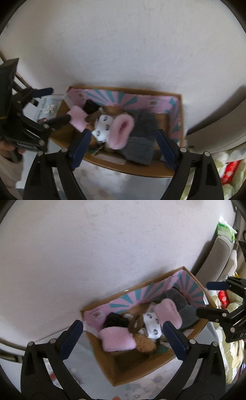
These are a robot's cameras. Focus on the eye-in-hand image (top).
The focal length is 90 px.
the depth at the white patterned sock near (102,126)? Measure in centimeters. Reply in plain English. 21.6 cm.
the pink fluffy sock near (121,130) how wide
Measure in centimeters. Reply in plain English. I'd say 4.6 cm.
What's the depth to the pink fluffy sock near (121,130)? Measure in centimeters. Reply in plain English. Close to 19.9 cm.
